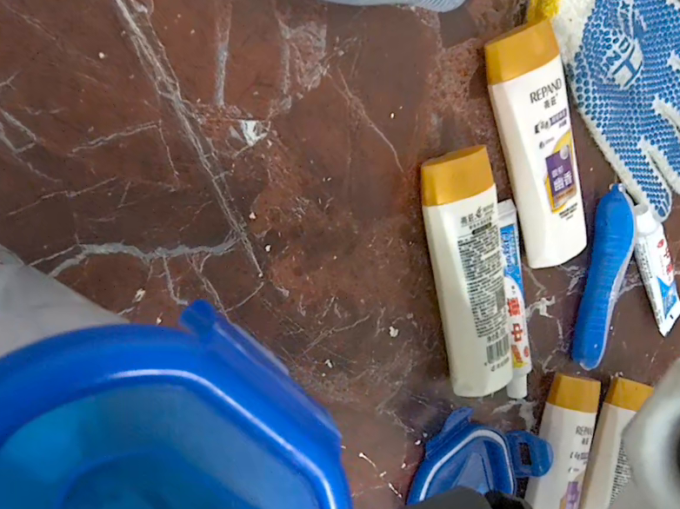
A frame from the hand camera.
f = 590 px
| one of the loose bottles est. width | 37mm |
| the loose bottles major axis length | 119mm |
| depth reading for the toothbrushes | 369mm |
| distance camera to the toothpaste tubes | 394mm |
